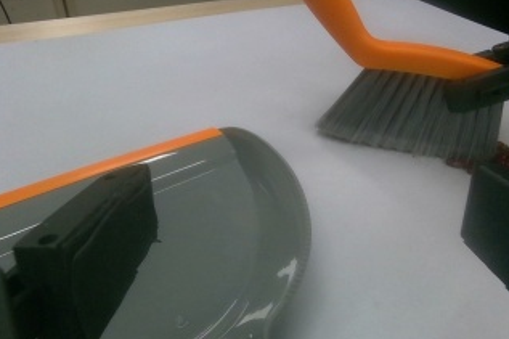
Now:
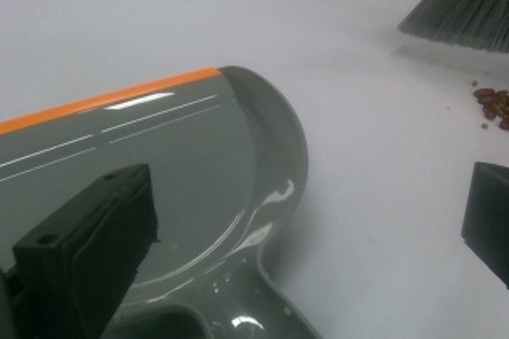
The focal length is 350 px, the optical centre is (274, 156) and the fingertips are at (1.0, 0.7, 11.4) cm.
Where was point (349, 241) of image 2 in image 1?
[354, 308]
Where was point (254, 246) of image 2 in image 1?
[261, 321]
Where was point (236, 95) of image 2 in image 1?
[238, 155]
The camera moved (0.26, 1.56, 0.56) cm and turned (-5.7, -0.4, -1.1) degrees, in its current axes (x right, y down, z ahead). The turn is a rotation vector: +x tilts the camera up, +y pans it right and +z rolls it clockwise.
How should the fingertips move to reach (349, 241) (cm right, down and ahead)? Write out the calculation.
In image 1: (354, 308)
Lens distortion: small
With the camera's turn undone = (354, 308) rotated by (5.7, 0.4, 1.1) degrees = (351, 270)
Parallax in y = 270 - 241 = 29 px
Pixels from centre = 270 - 156 = 114 px
Depth = (focal length * move down - pixels from centre * move ahead) / parallax = (350 * 1.56 - 114 * 0.56) / 29 = (546 - 63.84) / 29 = 482.16 / 29 = 16.6 cm
Right of the camera = (x - centre x) * depth / focal length = (349 - 274) * 16.6 / 350 = 3.6 cm
Down from the camera = (y - centre y) * depth / focal length = (241 - 156) * 16.6 / 350 = 4.0 cm
From the fingertips = (right, down, depth) - fingertips = (3.6, 4.0, 16.6) - (1.0, 0.7, 11.4) = (2.6, 3.3, 5.2) cm
Between the fingers? no
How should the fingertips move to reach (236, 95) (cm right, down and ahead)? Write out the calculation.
In image 1: (238, 155)
Lens distortion: small
With the camera's turn undone = (238, 155) rotated by (5.7, 0.4, 1.1) degrees = (241, 119)
Parallax in y = 119 - 95 = 24 px
Pixels from centre = 119 - 156 = -37 px
Depth = (focal length * move down - pixels from centre * move ahead) / parallax = (350 * 1.56 - (-37) * 0.56) / 24 = (546 - (-20.72)) / 24 = 566.72 / 24 = 23.6 cm
Right of the camera = (x - centre x) * depth / focal length = (236 - 274) * 23.6 / 350 = -2.6 cm
Down from the camera = (y - centre y) * depth / focal length = (95 - 156) * 23.6 / 350 = -4.1 cm
From the fingertips = (right, down, depth) - fingertips = (-2.6, -4.1, 23.6) - (1.0, 0.7, 11.4) = (-3.6, -4.8, 12.2) cm
Between the fingers? no
